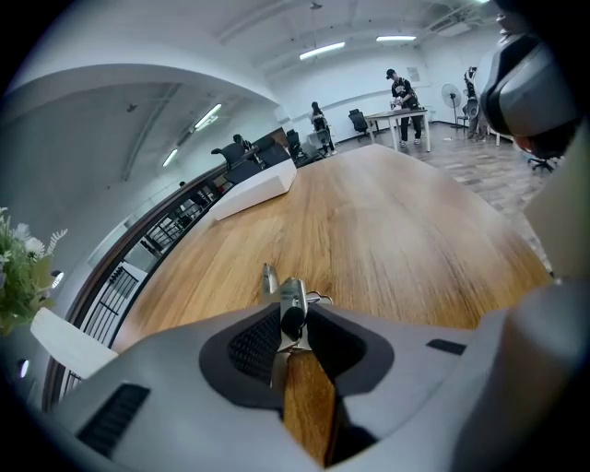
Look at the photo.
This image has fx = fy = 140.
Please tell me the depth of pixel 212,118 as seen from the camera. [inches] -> roughly 133.3 in
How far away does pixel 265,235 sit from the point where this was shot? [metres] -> roughly 0.277 m
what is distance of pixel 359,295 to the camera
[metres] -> roughly 0.120 m
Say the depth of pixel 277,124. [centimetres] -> roughly 419.7 cm
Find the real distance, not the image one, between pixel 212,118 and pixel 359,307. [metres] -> roughly 5.814 m
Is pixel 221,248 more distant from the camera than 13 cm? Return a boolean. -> true
